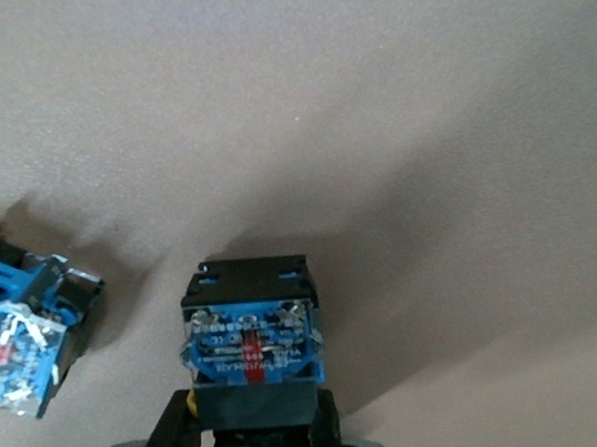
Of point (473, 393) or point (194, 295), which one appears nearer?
point (194, 295)

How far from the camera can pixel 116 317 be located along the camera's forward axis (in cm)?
15.3

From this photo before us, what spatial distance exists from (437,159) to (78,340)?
0.368 feet

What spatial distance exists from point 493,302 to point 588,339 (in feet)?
0.109

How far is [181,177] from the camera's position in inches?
5.49

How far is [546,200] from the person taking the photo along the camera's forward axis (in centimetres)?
14.0

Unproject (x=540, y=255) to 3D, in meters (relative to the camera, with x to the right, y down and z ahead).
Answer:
(0.070, 0.009, 0.145)

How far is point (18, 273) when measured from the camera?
5.26 inches

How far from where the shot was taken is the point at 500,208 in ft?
0.462

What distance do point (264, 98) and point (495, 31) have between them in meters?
0.060

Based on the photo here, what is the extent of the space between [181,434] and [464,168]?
0.347 feet

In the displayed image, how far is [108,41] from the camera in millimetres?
128

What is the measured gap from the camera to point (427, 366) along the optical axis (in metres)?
0.158

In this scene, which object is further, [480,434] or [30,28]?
[480,434]

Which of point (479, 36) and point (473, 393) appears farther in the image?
point (473, 393)

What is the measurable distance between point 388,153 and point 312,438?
7.8 cm

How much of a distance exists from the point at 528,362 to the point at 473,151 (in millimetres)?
71

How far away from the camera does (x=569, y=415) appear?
6.42 inches

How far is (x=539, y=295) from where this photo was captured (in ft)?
0.490

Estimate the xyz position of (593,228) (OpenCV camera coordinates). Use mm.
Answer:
(83, 2, 142)

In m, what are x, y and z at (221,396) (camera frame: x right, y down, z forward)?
(-0.020, 0.044, 0.126)
